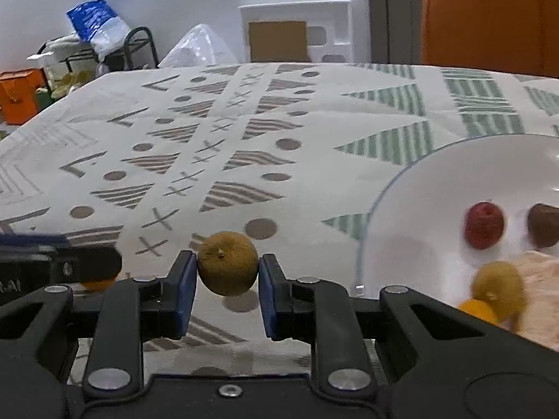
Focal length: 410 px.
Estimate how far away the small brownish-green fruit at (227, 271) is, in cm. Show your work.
True span ≈ 2.2 cm
Endpoints: (227, 231), (227, 297)
Span in the image = 297 - 231 = 66 px
Distance from the camera = focal length · true span / span in the image = 410 · 2.2 / 66 = 13.7 cm
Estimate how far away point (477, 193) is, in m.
0.20
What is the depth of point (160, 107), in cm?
40.7
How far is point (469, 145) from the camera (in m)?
0.20
